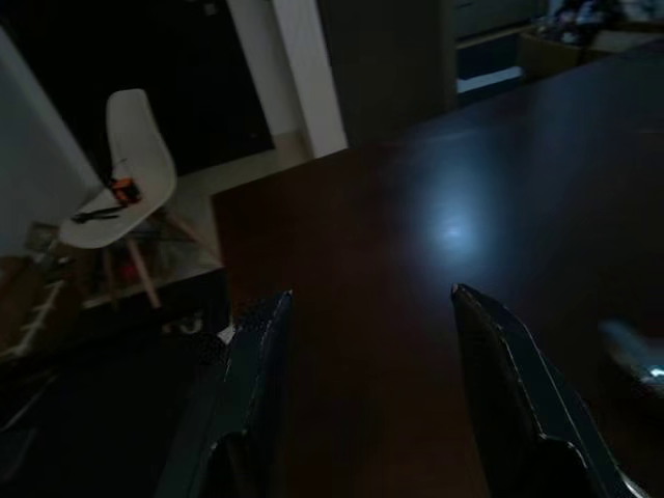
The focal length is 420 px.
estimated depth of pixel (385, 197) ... 52 cm
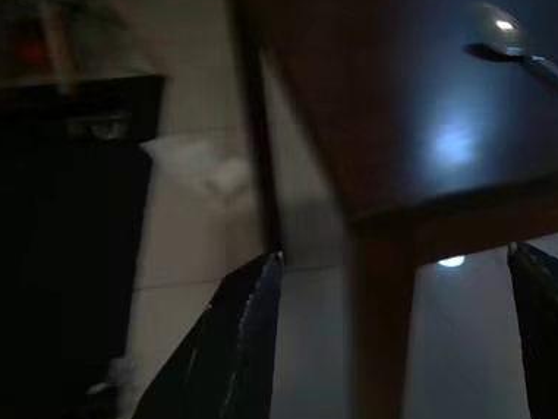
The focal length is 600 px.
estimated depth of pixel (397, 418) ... 47 cm
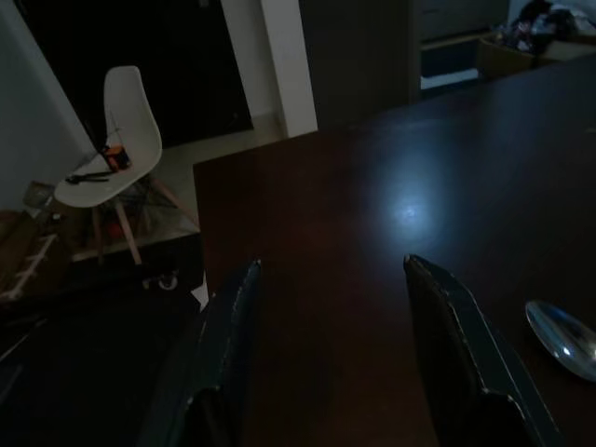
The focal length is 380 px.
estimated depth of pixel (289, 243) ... 44 cm
